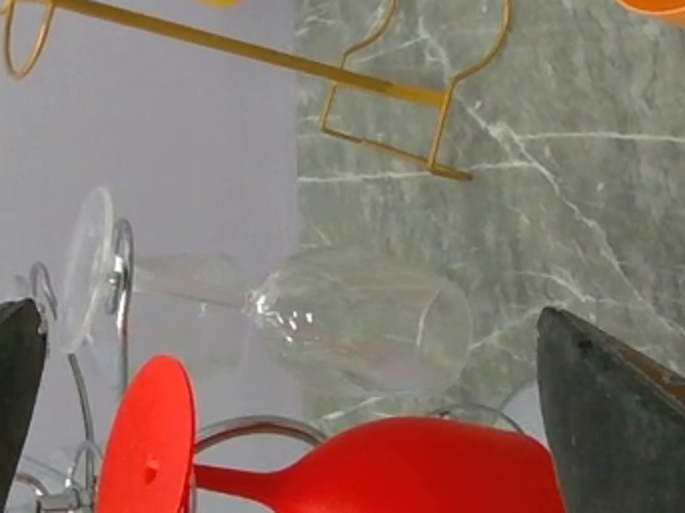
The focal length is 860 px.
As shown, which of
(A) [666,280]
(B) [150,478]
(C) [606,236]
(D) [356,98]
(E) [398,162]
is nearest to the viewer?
(B) [150,478]

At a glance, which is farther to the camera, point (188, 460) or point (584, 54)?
point (584, 54)

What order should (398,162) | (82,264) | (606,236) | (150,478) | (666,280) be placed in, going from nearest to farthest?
1. (150,478)
2. (82,264)
3. (666,280)
4. (606,236)
5. (398,162)

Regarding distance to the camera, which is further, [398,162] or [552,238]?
[398,162]

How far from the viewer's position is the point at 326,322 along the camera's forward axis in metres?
0.396

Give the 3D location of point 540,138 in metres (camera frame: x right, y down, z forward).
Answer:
(0.140, -0.084, 0.613)

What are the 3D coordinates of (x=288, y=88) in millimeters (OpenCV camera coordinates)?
(-57, -176, 896)

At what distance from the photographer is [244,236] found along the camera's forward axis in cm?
82.8

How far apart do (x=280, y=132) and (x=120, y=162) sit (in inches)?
7.03

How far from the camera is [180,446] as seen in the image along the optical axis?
0.276 meters

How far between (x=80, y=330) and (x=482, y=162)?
388 millimetres

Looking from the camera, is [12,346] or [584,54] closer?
[12,346]

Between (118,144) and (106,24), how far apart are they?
0.386ft

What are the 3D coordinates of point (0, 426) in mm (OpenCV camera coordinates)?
(-52, 26, 131)

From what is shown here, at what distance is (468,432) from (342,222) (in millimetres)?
467

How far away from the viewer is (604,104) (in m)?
0.570

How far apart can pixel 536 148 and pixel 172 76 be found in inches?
14.82

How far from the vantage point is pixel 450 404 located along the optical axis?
660 millimetres

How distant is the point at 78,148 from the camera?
751mm

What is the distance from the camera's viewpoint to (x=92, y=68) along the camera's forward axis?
2.542 ft

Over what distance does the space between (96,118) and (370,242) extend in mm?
270

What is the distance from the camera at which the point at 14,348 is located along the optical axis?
0.137 meters

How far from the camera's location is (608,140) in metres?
0.565
